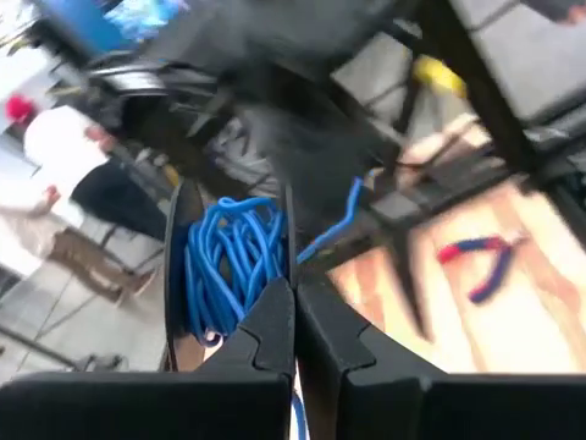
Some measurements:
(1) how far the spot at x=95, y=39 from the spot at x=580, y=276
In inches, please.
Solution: 34.9 inches
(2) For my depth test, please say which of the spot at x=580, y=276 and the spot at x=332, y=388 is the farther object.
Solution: the spot at x=580, y=276
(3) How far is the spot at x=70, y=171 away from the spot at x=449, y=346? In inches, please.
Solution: 96.0 inches
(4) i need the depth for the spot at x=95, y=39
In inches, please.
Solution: 30.6 inches
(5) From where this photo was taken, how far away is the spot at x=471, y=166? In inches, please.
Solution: 23.1 inches
